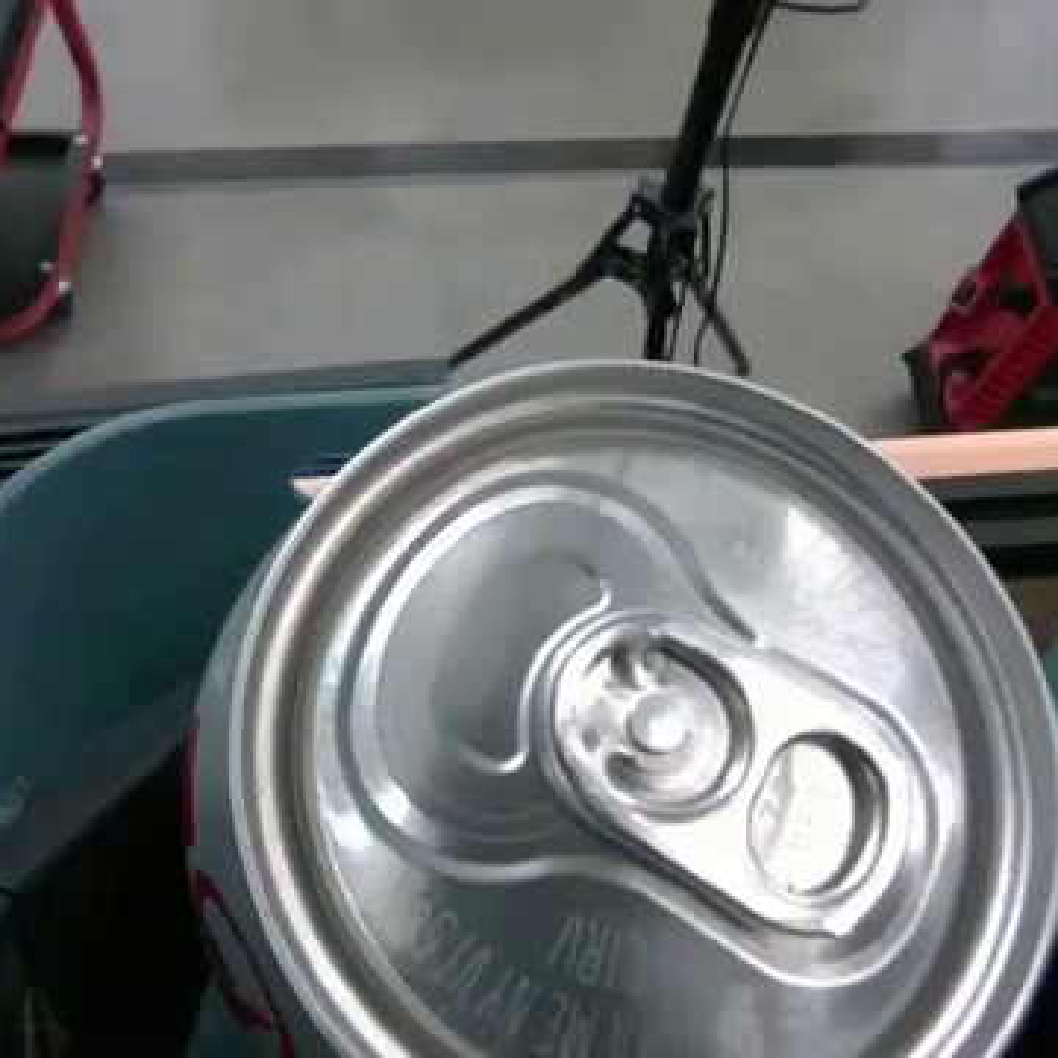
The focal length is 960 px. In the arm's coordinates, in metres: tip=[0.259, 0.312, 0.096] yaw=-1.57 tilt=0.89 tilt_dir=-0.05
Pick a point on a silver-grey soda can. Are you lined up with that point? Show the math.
Silver-grey soda can: pixel (630, 806)
Spot straight below the gripper: (554, 705)
Error right in the image ≈ -0.001 m
Error up in the image ≈ -0.022 m
Image right, in the arm's axes = (cos(yaw), sin(yaw)) = (cos(-1.57), sin(-1.57)) = (0.001, -1.000)
Image up, in the arm's axes = (-sin(yaw), cos(yaw)) = (1.000, 0.001)
Move = error right × image right + error up × image up = -0.001 × (0.001, -1.000) + (-0.022) × (1.000, 0.001) = (-0.022, 0.001) m
Target = tip + move = (0.259, 0.312) + (-0.022, 0.001) = (0.237, 0.313) m
Length of the move = √((-0.022)² + 0.001²) = 0.022 m
Lined up (within 0.02 m)? 0.022 ≥ 0.02, so no
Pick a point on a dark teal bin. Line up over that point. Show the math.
Dark teal bin: pixel (110, 553)
Spot straight below the gripper: (554, 705)
Error right in the image ≈ -0.067 m
Error up in the image ≈ 0.037 m
Image right, in the arm's axes = (cos(yaw), sin(yaw)) = (cos(-1.57), sin(-1.57)) = (0.001, -1.000)
Image up, in the arm's axes = (-sin(yaw), cos(yaw)) = (1.000, 0.001)
Move = error right × image right + error up × image up = -0.067 × (0.001, -1.000) + 0.037 × (1.000, 0.001) = (0.037, 0.067) m
Target = tip + move = (0.259, 0.312) + (0.037, 0.067) = (0.296, 0.379) m
Length of the move = √(0.037² + 0.067²) = 0.077 m
Lined up before moving (within 0.02 m)? 0.077 ≥ 0.02, so no
